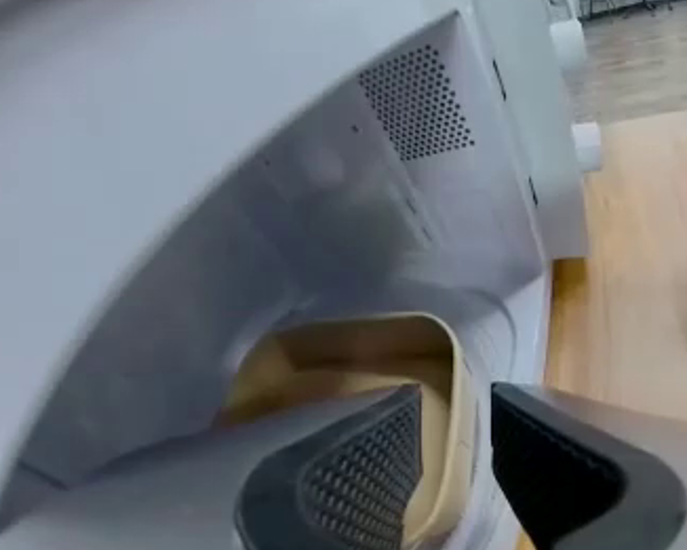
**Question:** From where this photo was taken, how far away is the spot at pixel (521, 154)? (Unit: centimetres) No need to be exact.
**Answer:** It's about 16 centimetres away.

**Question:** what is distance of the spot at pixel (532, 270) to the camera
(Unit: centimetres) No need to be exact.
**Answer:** It's roughly 19 centimetres from the lens.

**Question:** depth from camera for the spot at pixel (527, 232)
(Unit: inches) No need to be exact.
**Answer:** Around 7 inches.

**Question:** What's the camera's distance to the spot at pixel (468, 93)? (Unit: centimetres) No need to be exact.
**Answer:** About 13 centimetres.

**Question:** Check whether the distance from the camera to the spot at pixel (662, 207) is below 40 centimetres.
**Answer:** yes

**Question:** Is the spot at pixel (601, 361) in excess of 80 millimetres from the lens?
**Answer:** yes

